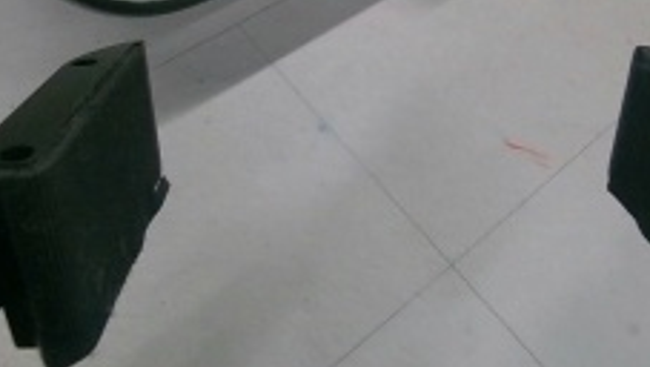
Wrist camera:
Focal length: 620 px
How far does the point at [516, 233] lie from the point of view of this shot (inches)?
roughly 6.3 in
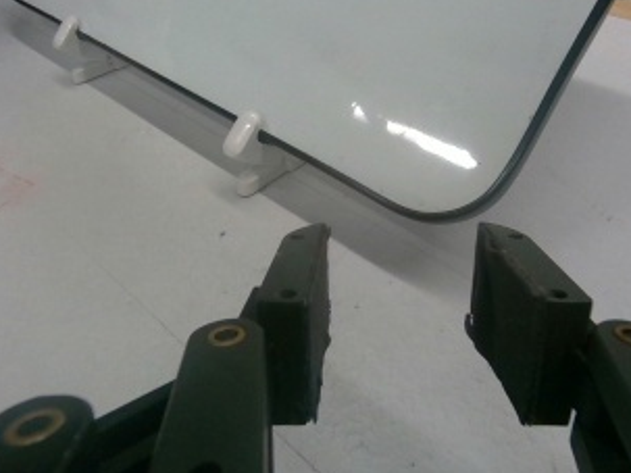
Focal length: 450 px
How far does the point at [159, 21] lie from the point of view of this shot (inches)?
roughly 9.9 in
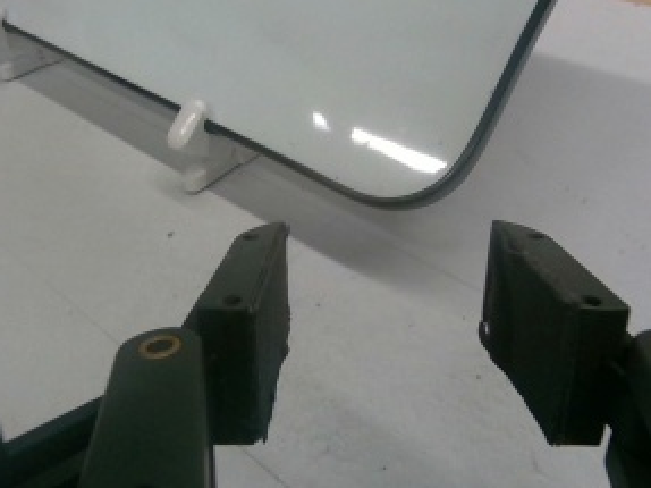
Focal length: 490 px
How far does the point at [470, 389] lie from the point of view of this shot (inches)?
roughly 6.1 in
